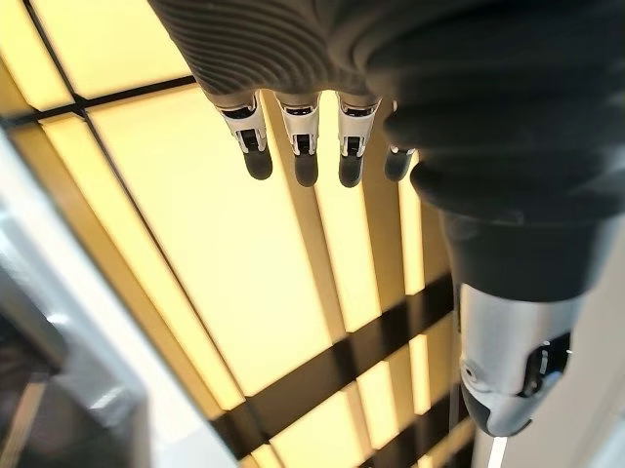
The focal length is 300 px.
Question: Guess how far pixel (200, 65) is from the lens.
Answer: 8.2 cm

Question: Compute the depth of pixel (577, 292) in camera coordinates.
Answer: 6.6 cm

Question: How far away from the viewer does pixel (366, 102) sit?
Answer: 13.4 cm

